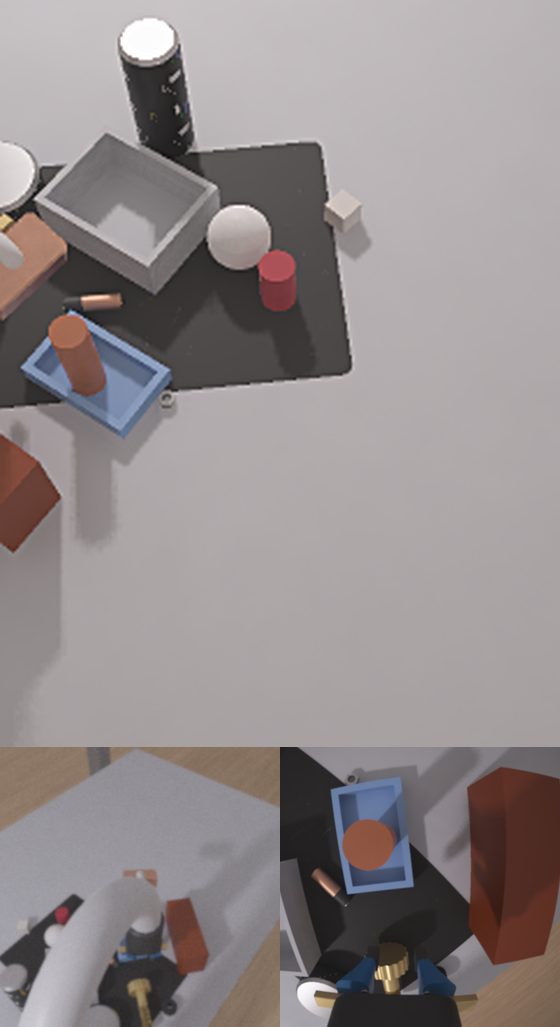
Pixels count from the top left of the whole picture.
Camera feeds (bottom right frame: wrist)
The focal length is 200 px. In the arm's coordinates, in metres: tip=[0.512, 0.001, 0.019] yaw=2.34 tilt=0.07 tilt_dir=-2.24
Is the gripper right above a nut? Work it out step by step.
Nut: pixel (351, 775)
Where the gripper would land: (398, 916)
Gap right in the picture ≈ -0.051 m
Gap up in the picture ≈ 0.152 m
Picture right, in the arm's axes = (cos(yaw), sin(yaw)) = (cos(2.34), sin(2.34)) = (-0.696, 0.718)
Picture up, in the arm's axes = (-sin(yaw), cos(yaw)) = (-0.718, -0.696)
Move = gap right × picture right + gap up × picture up = -0.051 × (-0.696, 0.718) + 0.152 × (-0.718, -0.696) = (-0.074, -0.142) m
New position = tip + move = (0.512, 0.001) + (-0.074, -0.142) = (0.438, -0.141) m
Length of the move = √((-0.074)² + (-0.142)²) = 0.160 m
Lined up (within 0.02 m)? 0.160 ≥ 0.02, so no
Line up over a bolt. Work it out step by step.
Bolt: pixel (392, 965)
Where the gripper would land: (398, 916)
Gap right in the picture ≈ -0.005 m
Gap up in the picture ≈ -0.035 m
Picture right, in the arm's axes = (cos(yaw), sin(yaw)) = (cos(2.34), sin(2.34)) = (-0.696, 0.718)
Picture up, in the arm's axes = (-sin(yaw), cos(yaw)) = (-0.718, -0.696)
Move = gap right × picture right + gap up × picture up = -0.005 × (-0.696, 0.718) + (-0.035) × (-0.718, -0.696) = (0.029, 0.021) m
New position = tip + move = (0.512, 0.001) + (0.029, 0.021) = (0.541, 0.022) m
Length of the move = √(0.029² + 0.021²) = 0.036 m
Lined up already (within 0.02 m)? 0.036 ≥ 0.02, so no
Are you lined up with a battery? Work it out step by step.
Battery: pixel (331, 887)
Where the gripper would land: (398, 916)
Gap right in the picture ≈ -0.071 m
Gap up in the picture ≈ 0.036 m
Picture right, in the arm's axes = (cos(yaw), sin(yaw)) = (cos(2.34), sin(2.34)) = (-0.696, 0.718)
Picture up, in the arm's axes = (-sin(yaw), cos(yaw)) = (-0.718, -0.696)
Move = gap right × picture right + gap up × picture up = -0.071 × (-0.696, 0.718) + 0.036 × (-0.718, -0.696) = (0.024, -0.076) m
New position = tip + move = (0.512, 0.001) + (0.024, -0.076) = (0.536, -0.075) m
Length of the move = √(0.024² + (-0.076)²) = 0.080 m
Lined up (within 0.02 m)? 0.080 ≥ 0.02, so no
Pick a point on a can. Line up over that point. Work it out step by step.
Can: pixel (320, 982)
Where the gripper would land: (398, 916)
Gap right in the picture ≈ -0.093 m
Gap up in the picture ≈ -0.081 m
Picture right, in the arm's axes = (cos(yaw), sin(yaw)) = (cos(2.34), sin(2.34)) = (-0.696, 0.718)
Picture up, in the arm's axes = (-sin(yaw), cos(yaw)) = (-0.718, -0.696)
Move = gap right × picture right + gap up × picture up = -0.093 × (-0.696, 0.718) + (-0.081) × (-0.718, -0.696) = (0.123, -0.010) m
New position = tip + move = (0.512, 0.001) + (0.123, -0.010) = (0.635, -0.009) m
Length of the move = √(0.123² + (-0.010)²) = 0.123 m
Lined up already (within 0.02 m)? 0.123 ≥ 0.02, so no
